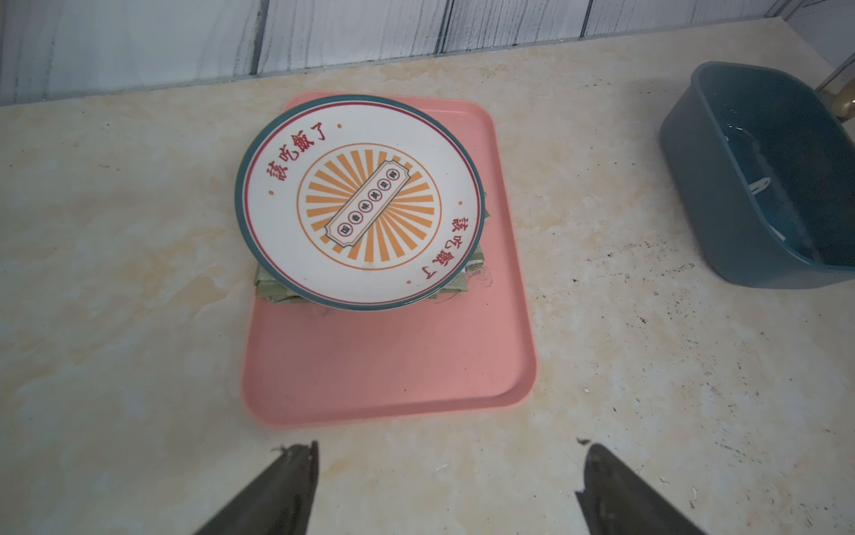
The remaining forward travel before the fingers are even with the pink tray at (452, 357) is 0.12 m.
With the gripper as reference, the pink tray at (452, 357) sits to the right.
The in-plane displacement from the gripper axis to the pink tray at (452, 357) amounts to 0.01 m to the right and 0.07 m down.
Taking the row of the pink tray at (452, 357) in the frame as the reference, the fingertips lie below it.
